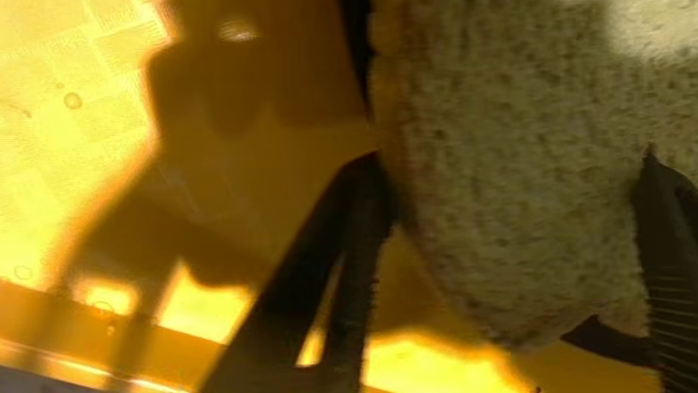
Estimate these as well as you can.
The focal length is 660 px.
<question>Give me the direct distance from the spot at (106, 91) to the spot at (202, 85).
A. 18.7 cm
B. 8.6 cm
C. 1.8 cm
D. 3.9 cm</question>
<answer>C.</answer>
<question>Along the viewing direction, how far away is the spot at (150, 373)?
A. 15.3 cm
B. 7.5 cm</question>
<answer>A.</answer>
<question>Which object has the greater depth, the spot at (106, 91) or the spot at (462, 351)?
A. the spot at (462, 351)
B. the spot at (106, 91)</question>
<answer>A.</answer>
<question>Depth to the spot at (170, 221), please.
A. 15.0 cm
B. 25.7 cm</question>
<answer>A.</answer>
<question>I need the actual distance from the spot at (95, 239) to the spot at (170, 221), not the on-screen one.</question>
<answer>1.6 cm.</answer>
